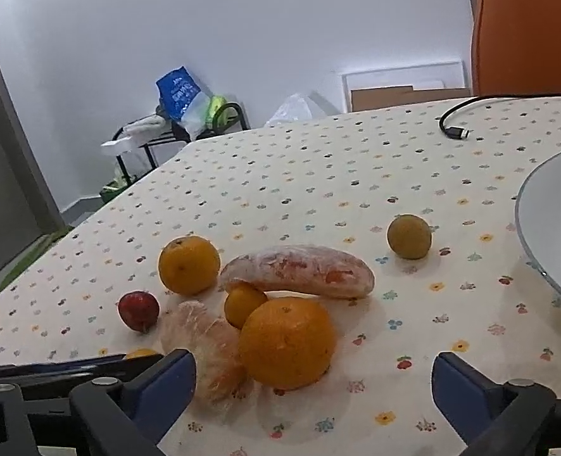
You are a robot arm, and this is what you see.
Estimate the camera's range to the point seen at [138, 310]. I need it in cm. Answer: ~27.2 cm
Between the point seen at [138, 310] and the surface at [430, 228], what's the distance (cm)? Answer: ~18.7 cm
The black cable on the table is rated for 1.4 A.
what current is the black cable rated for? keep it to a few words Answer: 1.4 A
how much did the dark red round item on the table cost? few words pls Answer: Can't tell from the photo
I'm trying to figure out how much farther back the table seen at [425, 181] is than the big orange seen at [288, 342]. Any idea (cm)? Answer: ~15.1 cm
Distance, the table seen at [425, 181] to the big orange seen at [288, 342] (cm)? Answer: ~20.2 cm
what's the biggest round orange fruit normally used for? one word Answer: Eating
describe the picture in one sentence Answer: A gripper is over a white floral-patterned table with a cluster of fruit-like and vegetable-like items, a white rounded item at the right edge and some bags in the background.
